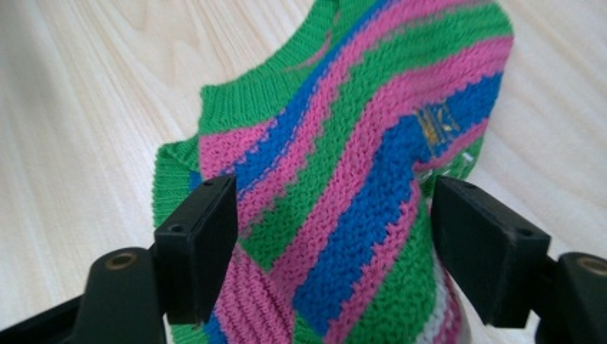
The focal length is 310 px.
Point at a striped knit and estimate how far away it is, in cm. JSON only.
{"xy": [358, 144], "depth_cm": 9.1}
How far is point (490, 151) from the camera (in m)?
0.137
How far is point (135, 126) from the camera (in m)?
0.162
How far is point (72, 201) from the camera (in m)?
0.156
